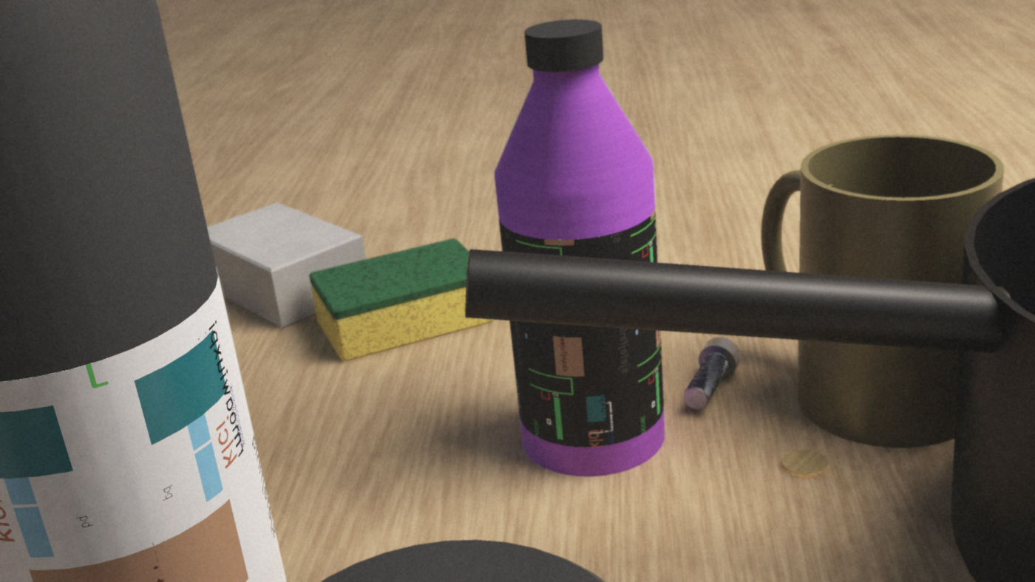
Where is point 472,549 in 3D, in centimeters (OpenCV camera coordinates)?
(-0.9, 4.9, 21.8)

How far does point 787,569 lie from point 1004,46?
77.5 centimetres

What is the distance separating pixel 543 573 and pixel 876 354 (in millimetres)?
304

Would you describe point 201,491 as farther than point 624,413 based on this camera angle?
No

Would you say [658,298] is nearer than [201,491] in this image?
No

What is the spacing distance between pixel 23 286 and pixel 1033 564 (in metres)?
0.316

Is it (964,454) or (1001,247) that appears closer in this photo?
(964,454)

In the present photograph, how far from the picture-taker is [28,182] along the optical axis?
26.8cm

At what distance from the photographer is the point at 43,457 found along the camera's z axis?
0.969 ft

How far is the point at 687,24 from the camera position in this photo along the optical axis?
1233 mm

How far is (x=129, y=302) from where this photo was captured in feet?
0.957

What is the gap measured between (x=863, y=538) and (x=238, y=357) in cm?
34.4

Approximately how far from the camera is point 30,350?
28.3 cm

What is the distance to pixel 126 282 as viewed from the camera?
290 millimetres

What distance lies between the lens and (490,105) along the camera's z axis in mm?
1021

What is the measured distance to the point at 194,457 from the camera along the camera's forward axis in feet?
1.043

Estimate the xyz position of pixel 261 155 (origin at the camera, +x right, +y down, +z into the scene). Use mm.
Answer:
(-211, -112, 951)
